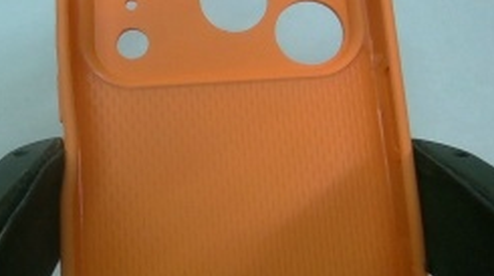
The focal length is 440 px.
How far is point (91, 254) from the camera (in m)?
0.085
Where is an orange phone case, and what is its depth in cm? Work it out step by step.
Position in the image: (242, 246)
Edge pixels: (68, 140), (408, 134)
Size in pixels = √((408 - 68)² + (140 - 134)²) = 340 px
True size ≈ 6.6 cm
Distance = focal length × true size / size in pixels = 440 × 6.6 / 340 = 8.5 cm
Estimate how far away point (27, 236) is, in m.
0.072
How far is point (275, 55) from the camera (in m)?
0.093
